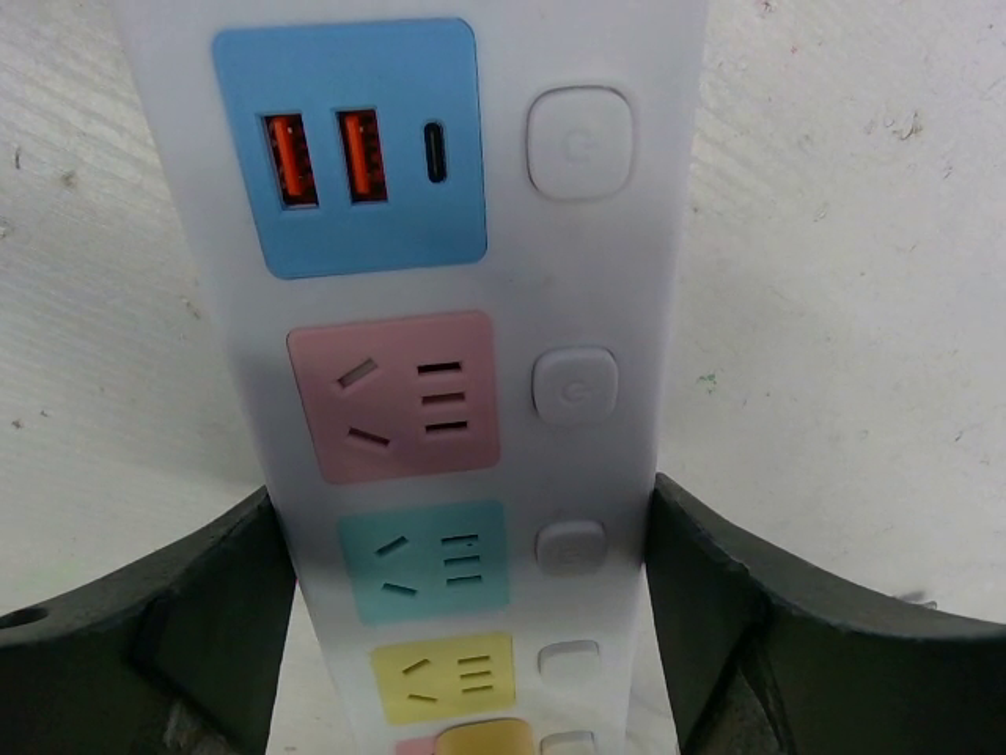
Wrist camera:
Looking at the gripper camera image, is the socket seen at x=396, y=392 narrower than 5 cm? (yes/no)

Yes.

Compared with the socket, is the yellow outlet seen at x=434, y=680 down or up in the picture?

Down.

